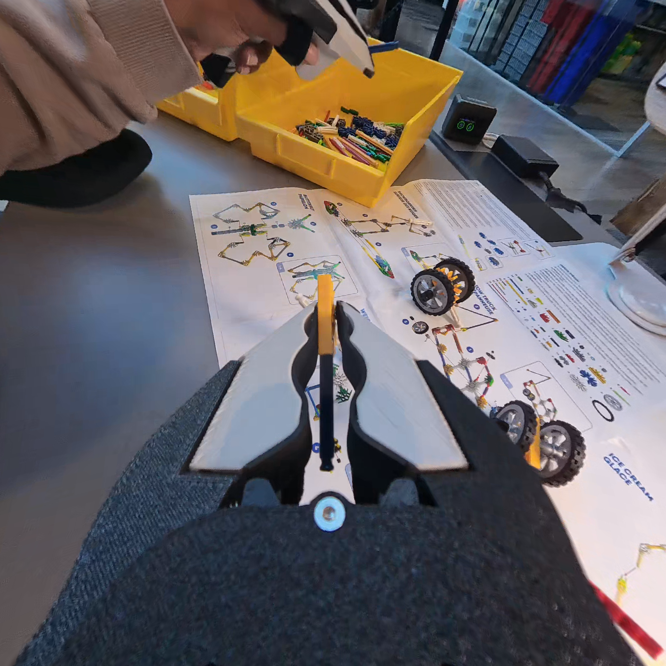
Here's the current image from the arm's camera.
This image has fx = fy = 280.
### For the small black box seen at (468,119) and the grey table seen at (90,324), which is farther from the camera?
small black box

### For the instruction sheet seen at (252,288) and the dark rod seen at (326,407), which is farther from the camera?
instruction sheet

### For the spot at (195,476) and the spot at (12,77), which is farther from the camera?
spot at (12,77)

